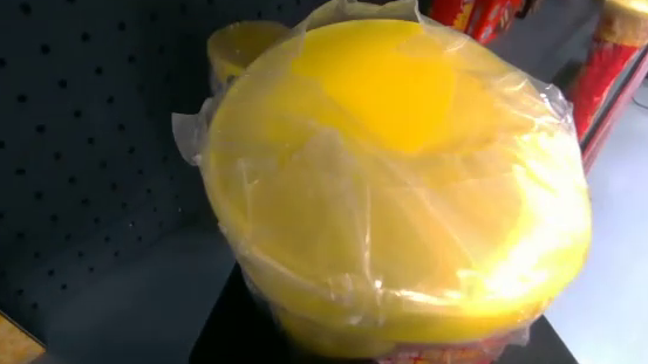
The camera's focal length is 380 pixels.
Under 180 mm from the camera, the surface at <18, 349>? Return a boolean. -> false
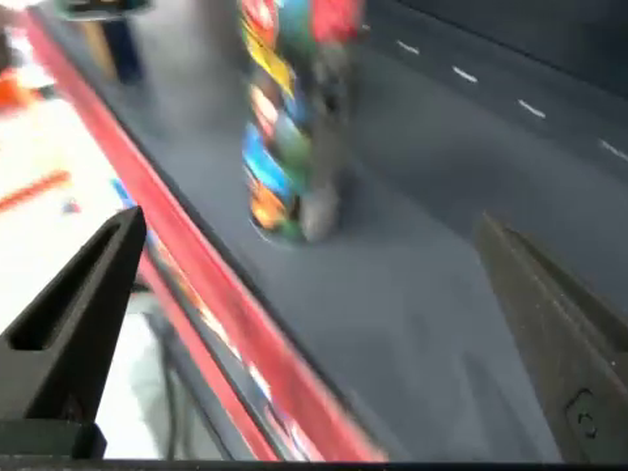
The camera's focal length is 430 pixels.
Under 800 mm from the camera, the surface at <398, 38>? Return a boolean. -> true
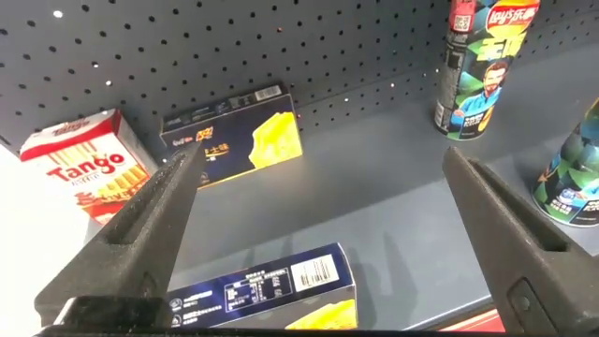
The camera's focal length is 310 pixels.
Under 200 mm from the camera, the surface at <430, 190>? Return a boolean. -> false
